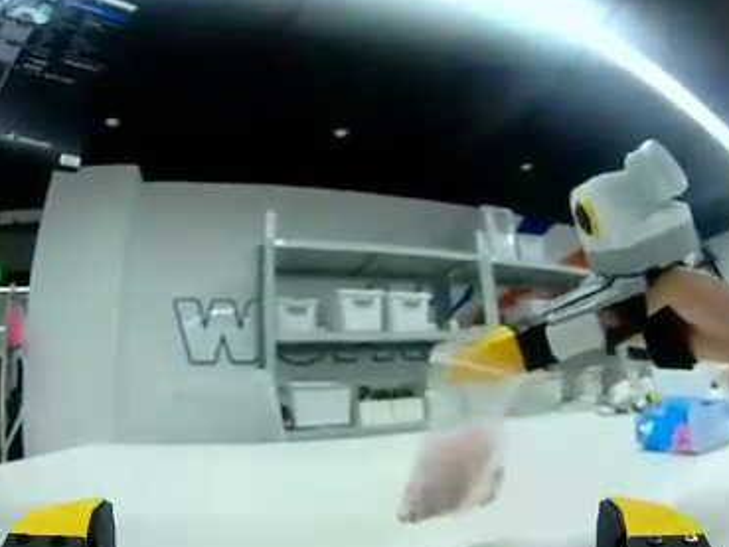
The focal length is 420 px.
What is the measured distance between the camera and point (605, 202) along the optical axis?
0.737ft

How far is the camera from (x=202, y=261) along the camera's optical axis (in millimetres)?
2965

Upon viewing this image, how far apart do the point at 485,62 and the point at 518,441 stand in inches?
97.58

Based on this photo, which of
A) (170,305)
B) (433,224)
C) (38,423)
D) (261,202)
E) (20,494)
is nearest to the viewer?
(20,494)

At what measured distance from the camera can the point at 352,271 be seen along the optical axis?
10.282 feet

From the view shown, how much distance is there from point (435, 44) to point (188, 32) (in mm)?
1487

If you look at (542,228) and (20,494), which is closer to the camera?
(20,494)

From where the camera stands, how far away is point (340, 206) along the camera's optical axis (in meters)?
3.596

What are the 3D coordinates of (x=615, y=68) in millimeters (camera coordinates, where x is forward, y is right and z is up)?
(2381, 1791, 1545)

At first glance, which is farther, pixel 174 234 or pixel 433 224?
pixel 433 224

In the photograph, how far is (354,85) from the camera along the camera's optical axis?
2647 mm

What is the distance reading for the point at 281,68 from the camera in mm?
2433

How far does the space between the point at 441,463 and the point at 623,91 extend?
11.269 ft

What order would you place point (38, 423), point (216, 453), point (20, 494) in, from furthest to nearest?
point (38, 423)
point (216, 453)
point (20, 494)

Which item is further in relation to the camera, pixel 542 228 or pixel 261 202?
pixel 542 228

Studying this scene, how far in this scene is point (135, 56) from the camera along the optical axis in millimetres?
2081

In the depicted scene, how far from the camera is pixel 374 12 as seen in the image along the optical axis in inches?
82.77

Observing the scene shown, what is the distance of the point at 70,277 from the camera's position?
2.332m

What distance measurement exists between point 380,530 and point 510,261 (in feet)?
10.304

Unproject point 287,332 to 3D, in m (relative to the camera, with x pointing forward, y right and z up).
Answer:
(2.520, -0.471, -0.357)

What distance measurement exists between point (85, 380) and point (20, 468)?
2.128m

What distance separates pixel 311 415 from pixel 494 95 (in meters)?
2.566

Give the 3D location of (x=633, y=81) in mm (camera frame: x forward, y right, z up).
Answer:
(2480, 2020, 1528)
